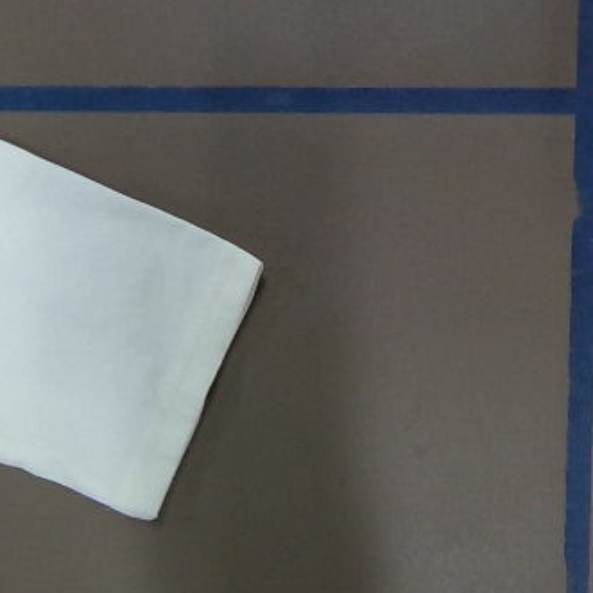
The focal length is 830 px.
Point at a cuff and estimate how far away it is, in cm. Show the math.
Pixel: (187, 414)
Opposite edges: (127, 514), (243, 250)
Size in the image = sqrt((243 - 127)^2 + (514 - 250)^2) = 288 px
Physical size ≈ 11.7 cm
Depth = focal length * physical size / size in the image = 830 * 11.7 / 288 = 33.7 cm
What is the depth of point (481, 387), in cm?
33.1
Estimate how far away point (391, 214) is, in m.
0.328
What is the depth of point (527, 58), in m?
0.321
